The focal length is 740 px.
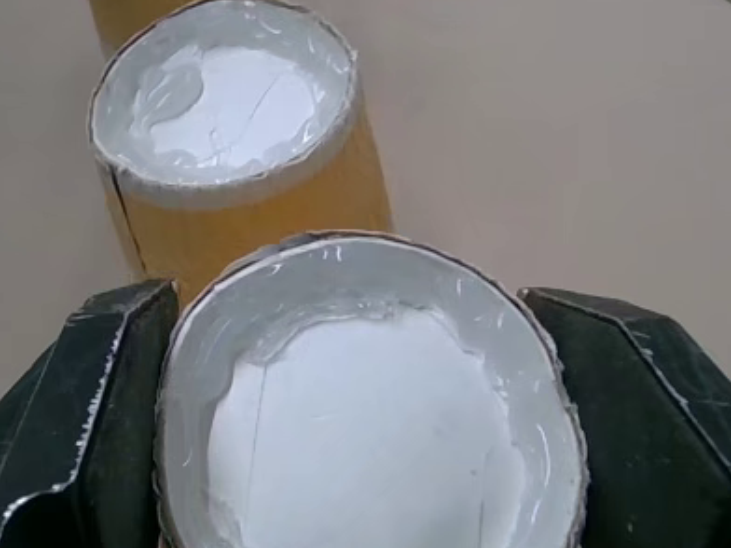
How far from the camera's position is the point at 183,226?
122mm

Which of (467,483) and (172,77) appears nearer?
(467,483)

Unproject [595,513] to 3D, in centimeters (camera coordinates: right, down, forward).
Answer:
(2.5, 2.6, 8.4)

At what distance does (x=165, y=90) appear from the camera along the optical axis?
0.132m

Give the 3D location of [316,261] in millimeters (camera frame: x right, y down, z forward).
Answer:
(-6, -2, 92)

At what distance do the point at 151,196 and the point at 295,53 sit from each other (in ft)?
0.127

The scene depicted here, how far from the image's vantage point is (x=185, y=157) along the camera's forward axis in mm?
122

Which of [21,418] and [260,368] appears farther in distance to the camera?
[260,368]

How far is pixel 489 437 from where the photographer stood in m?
0.083

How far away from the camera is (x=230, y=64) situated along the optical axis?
0.444 ft

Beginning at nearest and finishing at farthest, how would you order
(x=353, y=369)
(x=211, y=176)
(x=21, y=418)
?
(x=21, y=418)
(x=353, y=369)
(x=211, y=176)

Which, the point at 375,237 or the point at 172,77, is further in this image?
the point at 172,77

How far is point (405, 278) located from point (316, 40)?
0.063 metres

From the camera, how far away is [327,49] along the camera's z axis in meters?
0.135

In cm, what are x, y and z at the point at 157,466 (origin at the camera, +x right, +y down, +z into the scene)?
(-2.3, 2.1, 7.9)

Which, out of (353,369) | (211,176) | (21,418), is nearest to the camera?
(21,418)

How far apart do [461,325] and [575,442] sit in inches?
0.72

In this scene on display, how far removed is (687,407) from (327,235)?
4.5 centimetres

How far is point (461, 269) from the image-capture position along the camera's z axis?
92mm

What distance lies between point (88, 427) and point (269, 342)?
0.030 metres

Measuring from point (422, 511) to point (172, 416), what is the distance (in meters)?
0.029

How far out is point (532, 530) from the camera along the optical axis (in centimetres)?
7.9

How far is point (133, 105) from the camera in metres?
0.130
